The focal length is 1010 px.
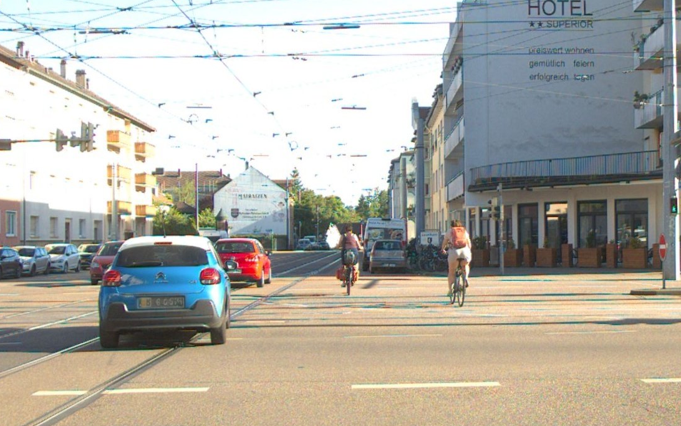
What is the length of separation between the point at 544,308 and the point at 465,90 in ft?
110

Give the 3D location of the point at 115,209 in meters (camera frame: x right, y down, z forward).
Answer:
(-17.28, -0.23, 79.88)

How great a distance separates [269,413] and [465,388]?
2.12m

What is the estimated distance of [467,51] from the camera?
52039mm

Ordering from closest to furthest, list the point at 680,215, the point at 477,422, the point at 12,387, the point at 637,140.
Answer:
the point at 477,422
the point at 12,387
the point at 680,215
the point at 637,140

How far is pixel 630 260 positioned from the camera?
41.9m

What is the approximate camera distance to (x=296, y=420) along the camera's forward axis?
8225 millimetres

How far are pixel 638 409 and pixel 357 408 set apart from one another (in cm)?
239

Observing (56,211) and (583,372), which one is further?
(56,211)

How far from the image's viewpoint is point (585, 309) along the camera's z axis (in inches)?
749

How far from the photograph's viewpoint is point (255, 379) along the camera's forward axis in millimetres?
10736

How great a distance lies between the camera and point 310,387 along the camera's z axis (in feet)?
32.9

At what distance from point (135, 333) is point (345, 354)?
10.4ft

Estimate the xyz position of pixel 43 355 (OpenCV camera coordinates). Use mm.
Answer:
(-3792, 1750, 13371)

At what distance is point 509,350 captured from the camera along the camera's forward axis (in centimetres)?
1271

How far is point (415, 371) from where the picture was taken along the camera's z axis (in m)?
11.0

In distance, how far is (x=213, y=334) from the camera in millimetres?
13633

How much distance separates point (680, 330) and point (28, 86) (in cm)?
5780

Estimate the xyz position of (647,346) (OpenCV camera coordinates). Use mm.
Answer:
(4011, 1671, 12876)

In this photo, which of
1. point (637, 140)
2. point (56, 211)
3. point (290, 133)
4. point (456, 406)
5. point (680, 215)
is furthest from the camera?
point (56, 211)

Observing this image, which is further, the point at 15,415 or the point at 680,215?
the point at 680,215

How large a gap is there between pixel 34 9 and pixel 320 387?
12544 millimetres
